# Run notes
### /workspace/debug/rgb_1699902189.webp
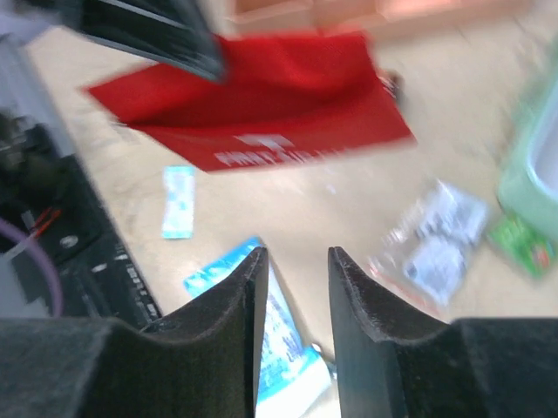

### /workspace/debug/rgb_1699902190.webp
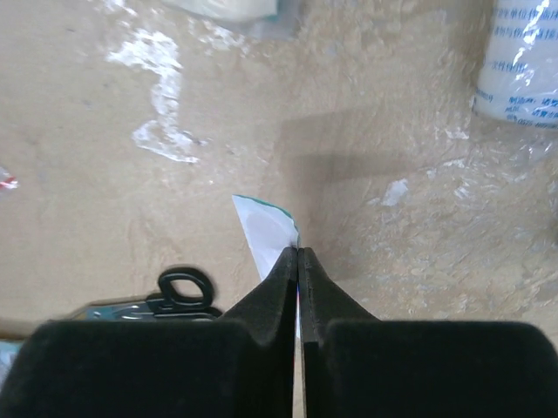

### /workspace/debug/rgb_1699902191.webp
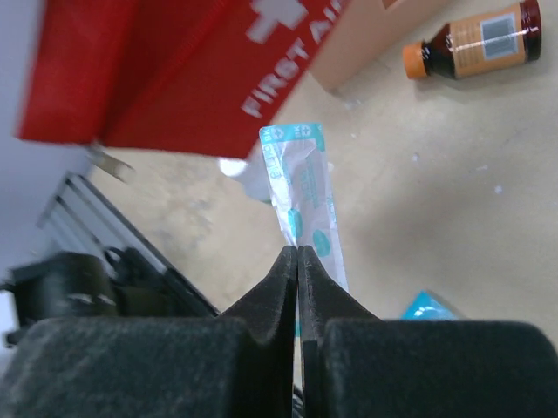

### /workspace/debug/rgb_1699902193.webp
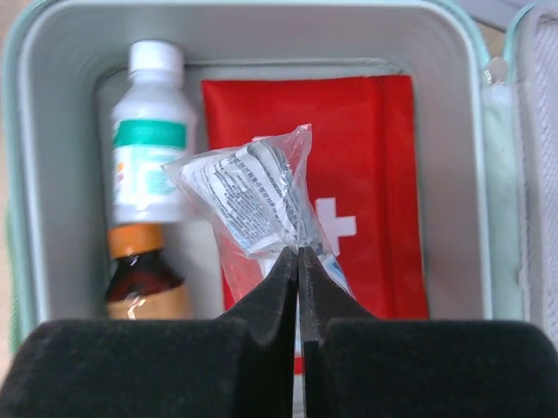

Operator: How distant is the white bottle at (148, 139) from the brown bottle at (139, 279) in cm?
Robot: around 7.5 cm
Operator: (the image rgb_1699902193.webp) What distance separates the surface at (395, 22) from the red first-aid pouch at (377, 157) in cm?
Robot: around 7.8 cm
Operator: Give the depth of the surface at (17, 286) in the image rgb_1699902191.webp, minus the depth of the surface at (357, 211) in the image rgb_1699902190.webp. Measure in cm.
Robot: 12.3 cm
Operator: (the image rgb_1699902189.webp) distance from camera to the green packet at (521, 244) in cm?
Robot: around 33.5 cm
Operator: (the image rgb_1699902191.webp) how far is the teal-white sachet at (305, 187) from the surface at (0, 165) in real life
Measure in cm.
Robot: around 52.2 cm
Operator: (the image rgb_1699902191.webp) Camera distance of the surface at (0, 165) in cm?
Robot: around 51.1 cm
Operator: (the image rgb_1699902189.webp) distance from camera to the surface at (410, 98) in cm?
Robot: around 42.6 cm
